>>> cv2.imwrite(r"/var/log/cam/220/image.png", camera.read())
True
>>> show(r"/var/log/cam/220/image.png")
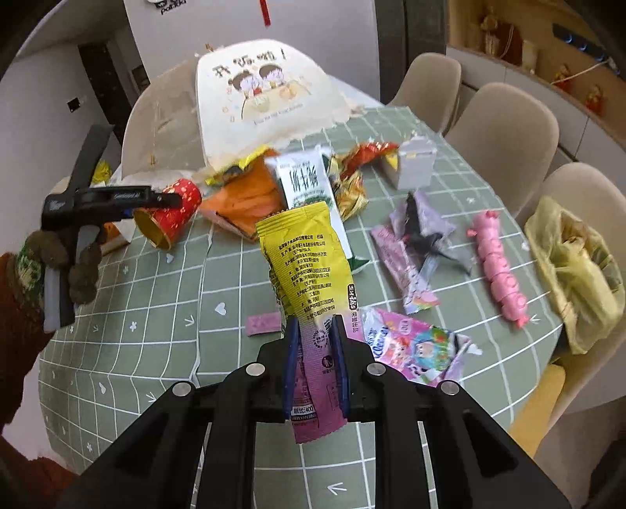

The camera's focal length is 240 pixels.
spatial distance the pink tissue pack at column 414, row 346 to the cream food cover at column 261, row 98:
48.4 centimeters
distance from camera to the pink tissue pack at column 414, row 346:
19.4 centimeters
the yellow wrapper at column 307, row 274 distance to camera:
12.0 centimeters
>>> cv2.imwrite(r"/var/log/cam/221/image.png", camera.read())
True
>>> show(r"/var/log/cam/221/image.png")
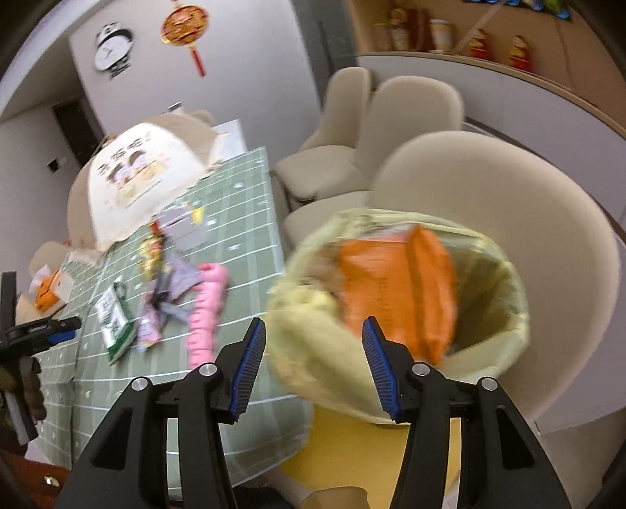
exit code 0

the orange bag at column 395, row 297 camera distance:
21.8 centimeters
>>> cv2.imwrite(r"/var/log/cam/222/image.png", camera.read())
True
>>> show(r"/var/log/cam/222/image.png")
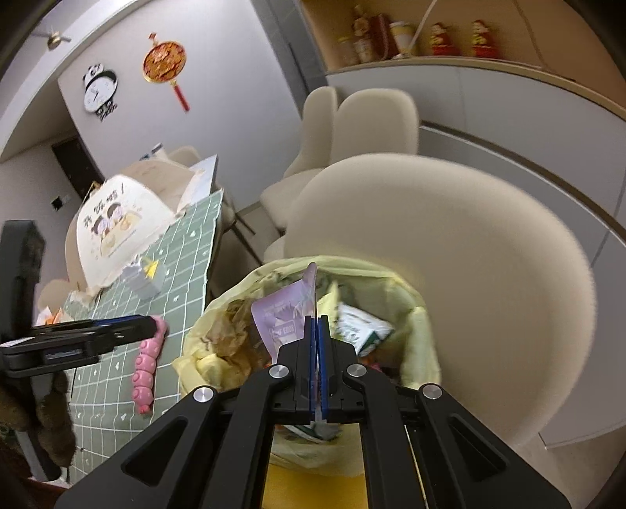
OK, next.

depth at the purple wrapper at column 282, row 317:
15.9 centimeters
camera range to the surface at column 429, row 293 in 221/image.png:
20.3 centimeters
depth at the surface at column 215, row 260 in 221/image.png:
32.4 centimeters
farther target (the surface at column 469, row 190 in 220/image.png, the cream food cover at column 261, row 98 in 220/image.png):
The cream food cover at column 261, row 98 in 220/image.png
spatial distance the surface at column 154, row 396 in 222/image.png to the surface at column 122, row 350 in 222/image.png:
15.2 centimeters
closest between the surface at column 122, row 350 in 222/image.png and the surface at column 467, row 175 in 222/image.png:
The surface at column 467, row 175 in 222/image.png
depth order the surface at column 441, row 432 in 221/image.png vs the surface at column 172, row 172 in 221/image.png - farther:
The surface at column 172, row 172 in 221/image.png
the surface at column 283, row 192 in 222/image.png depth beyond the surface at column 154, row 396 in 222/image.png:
102.1 centimeters
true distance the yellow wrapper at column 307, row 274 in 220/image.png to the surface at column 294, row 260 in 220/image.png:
1.0 centimeters
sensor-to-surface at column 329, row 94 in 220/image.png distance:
45.2 centimeters
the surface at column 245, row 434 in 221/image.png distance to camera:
17.0 centimeters
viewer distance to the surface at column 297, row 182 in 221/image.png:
108.7 centimeters
